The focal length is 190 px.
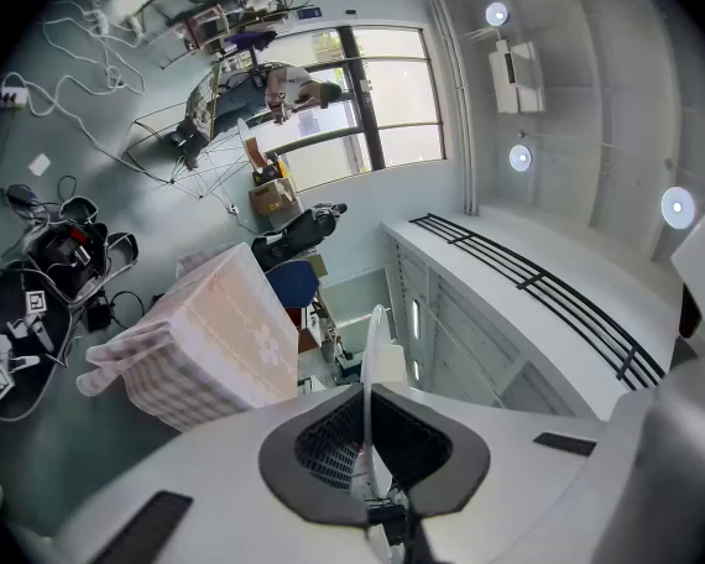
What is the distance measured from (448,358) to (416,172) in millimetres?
4140

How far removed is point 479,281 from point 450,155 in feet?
12.04

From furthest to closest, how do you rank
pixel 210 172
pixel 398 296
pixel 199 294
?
pixel 398 296
pixel 210 172
pixel 199 294

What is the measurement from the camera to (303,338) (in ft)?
6.90

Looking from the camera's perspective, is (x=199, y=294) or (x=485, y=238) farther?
(x=485, y=238)

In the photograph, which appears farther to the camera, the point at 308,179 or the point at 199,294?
the point at 308,179

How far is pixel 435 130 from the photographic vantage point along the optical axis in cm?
353.9

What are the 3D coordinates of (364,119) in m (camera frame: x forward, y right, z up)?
(3.193, 0.195, 3.365)

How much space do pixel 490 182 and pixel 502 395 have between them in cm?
484.4

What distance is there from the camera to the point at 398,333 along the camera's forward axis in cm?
628.8

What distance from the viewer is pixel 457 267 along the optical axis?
7.123ft

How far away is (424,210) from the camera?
14.041ft

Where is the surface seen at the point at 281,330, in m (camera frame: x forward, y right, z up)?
(0.871, -0.351, -0.237)

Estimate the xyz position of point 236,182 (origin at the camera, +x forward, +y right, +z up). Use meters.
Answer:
(2.336, -1.679, 1.454)

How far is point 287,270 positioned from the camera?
146.2 cm

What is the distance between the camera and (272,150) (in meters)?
3.21

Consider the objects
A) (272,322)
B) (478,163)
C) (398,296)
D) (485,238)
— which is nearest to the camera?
(272,322)

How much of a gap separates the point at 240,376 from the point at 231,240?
188.8 cm

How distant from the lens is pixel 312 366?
3.73 meters

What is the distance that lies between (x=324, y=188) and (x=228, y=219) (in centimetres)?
230.3

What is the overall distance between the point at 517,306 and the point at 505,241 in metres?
1.91

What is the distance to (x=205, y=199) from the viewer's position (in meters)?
1.51

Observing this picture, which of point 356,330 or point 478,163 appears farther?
point 356,330
